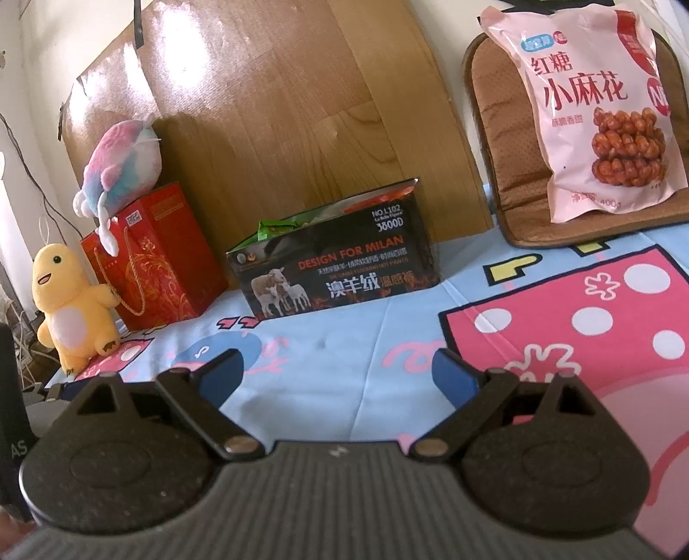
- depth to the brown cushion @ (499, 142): 32 centimetres
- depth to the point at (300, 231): 28 centimetres
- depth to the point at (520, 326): 18 centimetres
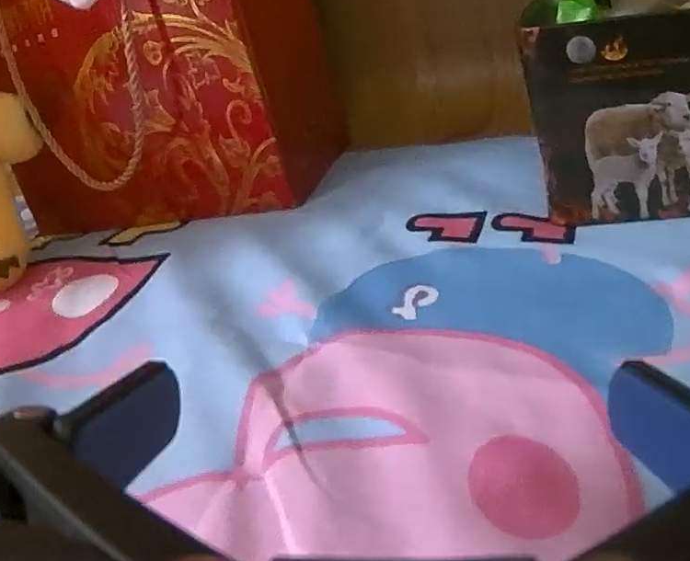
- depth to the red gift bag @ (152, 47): 34 centimetres
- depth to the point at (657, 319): 20 centimetres
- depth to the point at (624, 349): 20 centimetres
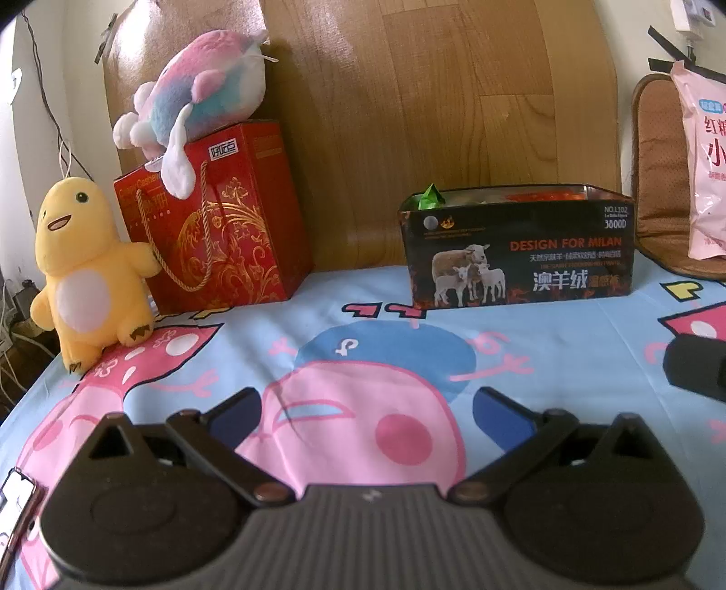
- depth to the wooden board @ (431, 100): 32 centimetres
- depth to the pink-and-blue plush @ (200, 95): 23 centimetres
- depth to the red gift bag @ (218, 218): 32 centimetres
